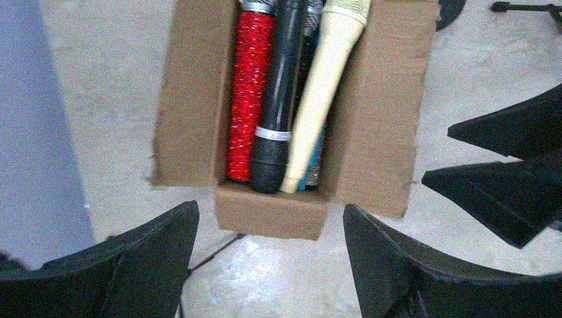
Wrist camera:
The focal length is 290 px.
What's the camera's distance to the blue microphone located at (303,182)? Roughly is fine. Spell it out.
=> three hundred fifty-seven millimetres
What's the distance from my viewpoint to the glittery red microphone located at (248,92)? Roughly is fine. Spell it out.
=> three hundred six millimetres
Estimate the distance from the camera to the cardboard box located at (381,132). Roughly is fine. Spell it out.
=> two hundred eighty-seven millimetres
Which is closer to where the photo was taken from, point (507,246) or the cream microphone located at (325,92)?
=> the cream microphone located at (325,92)
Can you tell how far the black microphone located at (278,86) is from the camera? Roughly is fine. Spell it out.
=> two hundred eighty-seven millimetres
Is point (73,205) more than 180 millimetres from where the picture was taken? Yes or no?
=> yes
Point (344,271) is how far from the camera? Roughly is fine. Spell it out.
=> four hundred forty-one millimetres
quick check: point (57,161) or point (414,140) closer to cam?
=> point (414,140)
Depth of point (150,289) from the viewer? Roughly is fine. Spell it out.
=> ninety-three millimetres
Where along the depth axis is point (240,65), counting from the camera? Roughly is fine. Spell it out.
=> three hundred three millimetres
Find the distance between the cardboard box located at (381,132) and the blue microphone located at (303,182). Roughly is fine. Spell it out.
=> one hundred sixteen millimetres
